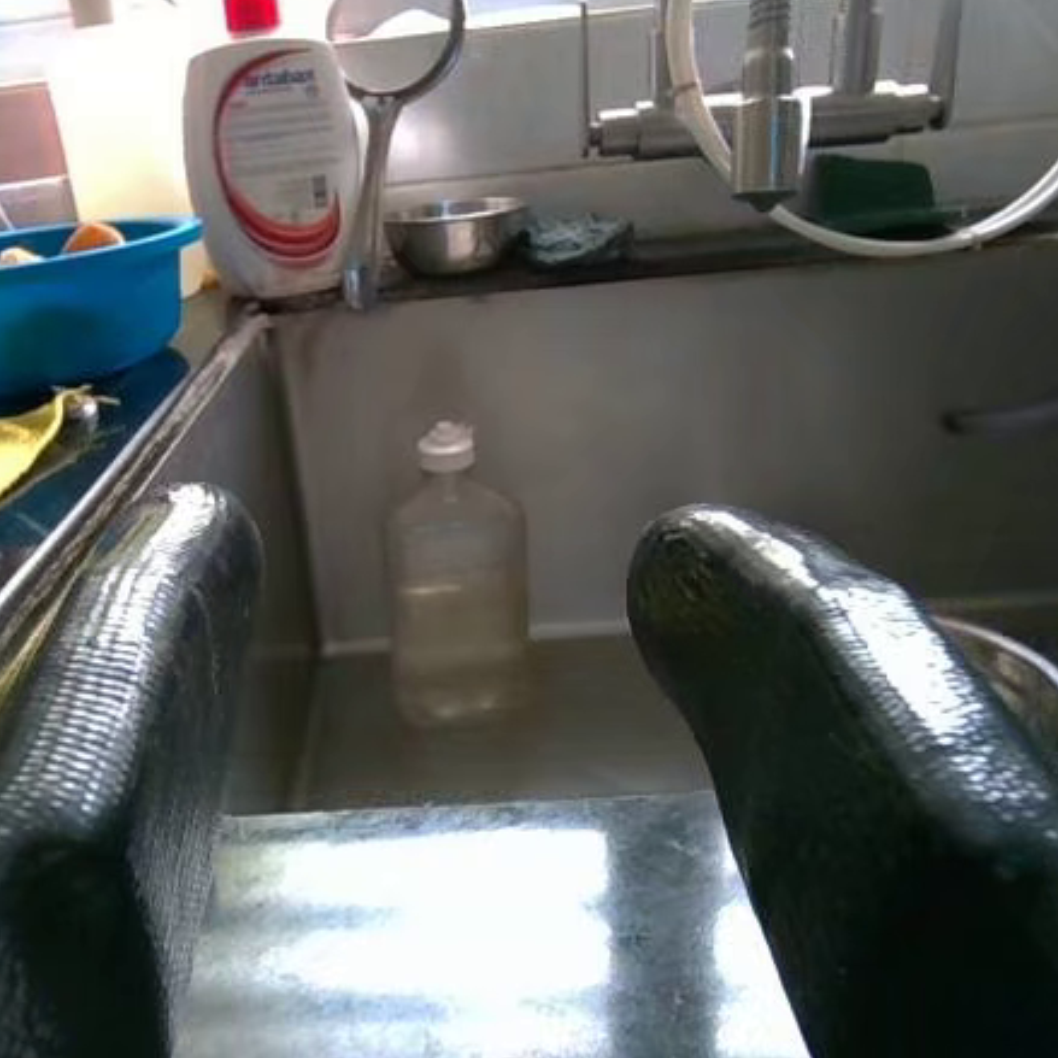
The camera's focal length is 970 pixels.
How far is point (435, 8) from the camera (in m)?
0.525
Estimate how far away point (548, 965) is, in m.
0.115
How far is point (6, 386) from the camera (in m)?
0.386
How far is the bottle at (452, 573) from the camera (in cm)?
55.8
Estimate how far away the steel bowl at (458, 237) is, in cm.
53.6
